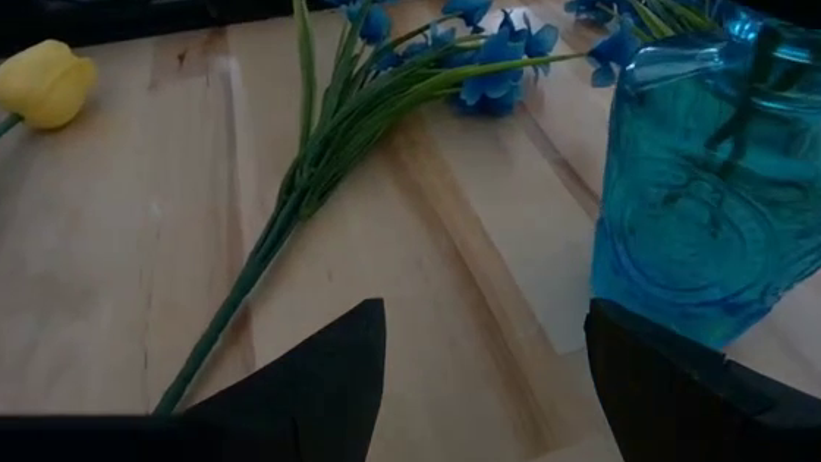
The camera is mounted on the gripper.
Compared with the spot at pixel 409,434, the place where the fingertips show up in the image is higher.
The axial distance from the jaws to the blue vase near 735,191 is 1.0 cm.
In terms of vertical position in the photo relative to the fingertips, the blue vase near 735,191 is further up.
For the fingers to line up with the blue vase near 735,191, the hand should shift 5.6 cm to the right.
